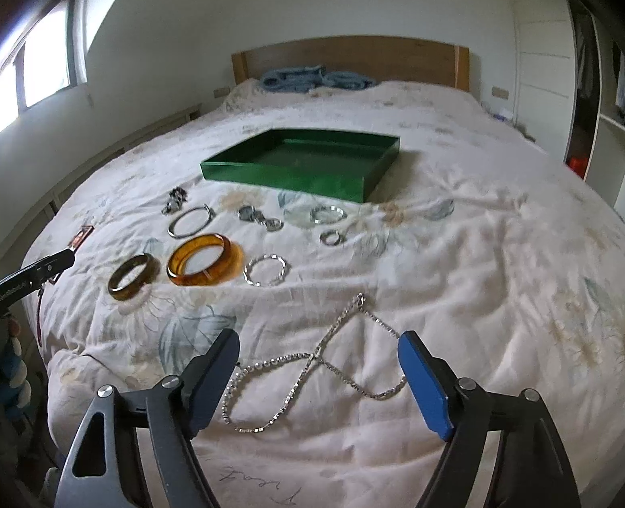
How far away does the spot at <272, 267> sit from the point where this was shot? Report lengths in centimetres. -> about 22.3 cm
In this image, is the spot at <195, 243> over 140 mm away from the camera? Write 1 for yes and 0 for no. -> 1
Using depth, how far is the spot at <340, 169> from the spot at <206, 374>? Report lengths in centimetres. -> about 35.7 cm
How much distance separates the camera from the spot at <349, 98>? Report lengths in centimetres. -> about 115.8 cm
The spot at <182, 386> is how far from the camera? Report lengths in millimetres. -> about 65 mm
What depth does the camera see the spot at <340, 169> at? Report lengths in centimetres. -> about 37.3 cm
